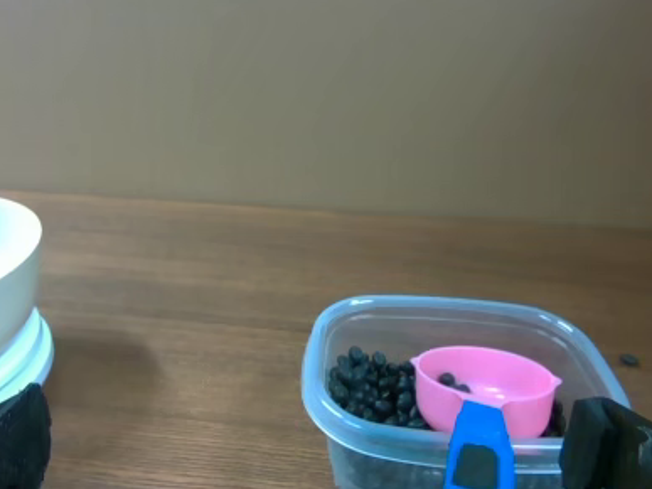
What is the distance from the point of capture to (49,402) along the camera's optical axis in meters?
0.350

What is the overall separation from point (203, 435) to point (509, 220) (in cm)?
44.3

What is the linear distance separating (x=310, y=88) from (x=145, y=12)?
18.8 cm

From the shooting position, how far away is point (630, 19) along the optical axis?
21.15 inches

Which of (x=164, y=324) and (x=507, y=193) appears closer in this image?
(x=164, y=324)

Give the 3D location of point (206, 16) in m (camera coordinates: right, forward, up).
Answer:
(-0.124, 0.553, 0.237)

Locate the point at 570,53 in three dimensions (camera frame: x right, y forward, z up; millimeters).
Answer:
(251, 554, 197)

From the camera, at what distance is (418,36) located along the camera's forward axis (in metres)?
0.554

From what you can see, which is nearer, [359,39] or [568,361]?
[568,361]

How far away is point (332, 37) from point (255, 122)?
0.407 feet

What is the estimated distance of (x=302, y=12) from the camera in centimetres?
54.7

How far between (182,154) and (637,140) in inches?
19.87

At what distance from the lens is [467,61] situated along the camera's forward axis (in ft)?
1.844

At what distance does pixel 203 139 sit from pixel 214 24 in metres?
0.125

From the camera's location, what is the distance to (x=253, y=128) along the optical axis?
0.605 metres

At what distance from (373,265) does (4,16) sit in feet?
1.540

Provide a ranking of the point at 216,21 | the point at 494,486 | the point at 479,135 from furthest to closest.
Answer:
the point at 479,135
the point at 216,21
the point at 494,486

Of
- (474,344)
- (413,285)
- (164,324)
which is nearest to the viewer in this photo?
(474,344)

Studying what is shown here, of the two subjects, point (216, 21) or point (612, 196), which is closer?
point (216, 21)

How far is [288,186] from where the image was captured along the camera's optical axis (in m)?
0.634

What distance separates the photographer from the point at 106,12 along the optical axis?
55.5cm

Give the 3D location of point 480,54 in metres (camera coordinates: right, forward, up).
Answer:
(0.160, 0.559, 0.196)

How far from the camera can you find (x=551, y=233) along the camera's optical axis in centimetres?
61.1
